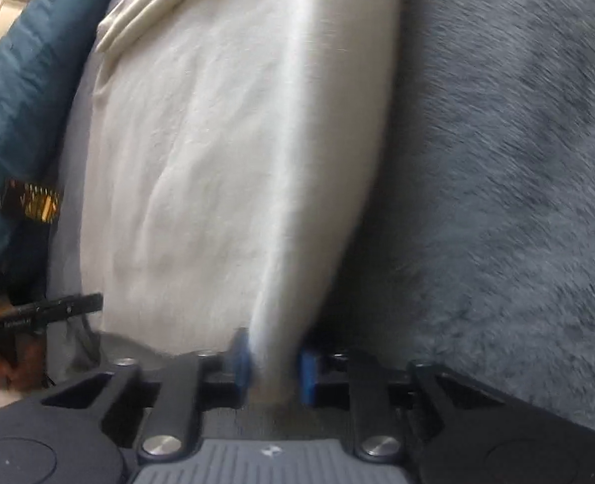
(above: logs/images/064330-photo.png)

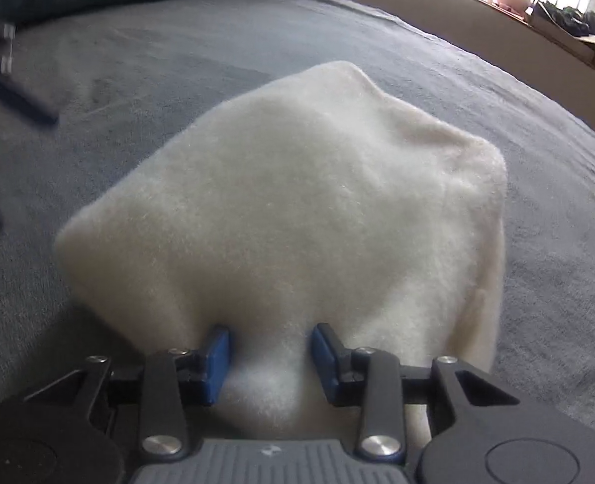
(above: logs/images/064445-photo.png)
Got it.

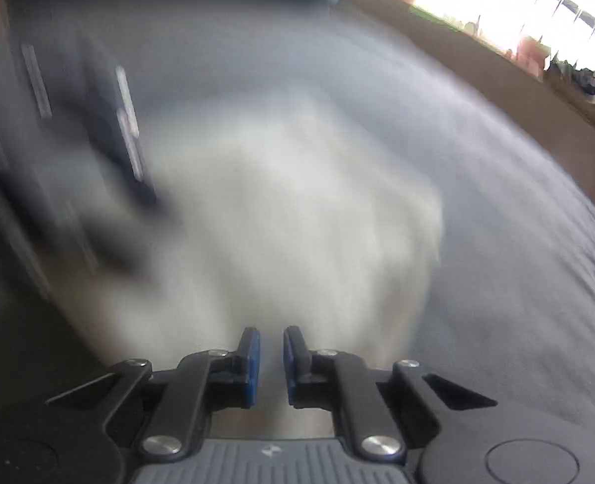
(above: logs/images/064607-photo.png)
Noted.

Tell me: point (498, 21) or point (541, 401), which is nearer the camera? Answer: Looks like point (541, 401).
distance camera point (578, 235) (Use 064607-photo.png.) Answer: About 46 cm.
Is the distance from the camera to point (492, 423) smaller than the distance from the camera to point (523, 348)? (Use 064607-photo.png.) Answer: yep
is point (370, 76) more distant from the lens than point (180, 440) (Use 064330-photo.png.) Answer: yep
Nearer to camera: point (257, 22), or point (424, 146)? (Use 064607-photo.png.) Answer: Point (424, 146) is closest.
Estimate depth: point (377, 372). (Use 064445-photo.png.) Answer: It's roughly 9 cm from the lens.
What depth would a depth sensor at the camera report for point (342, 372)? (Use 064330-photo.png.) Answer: Roughly 10 cm from the viewpoint.
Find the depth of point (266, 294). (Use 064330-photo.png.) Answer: Its depth is about 11 cm.
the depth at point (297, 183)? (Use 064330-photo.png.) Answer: That's 11 cm.
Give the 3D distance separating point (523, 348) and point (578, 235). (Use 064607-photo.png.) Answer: About 35 cm, straight-line.
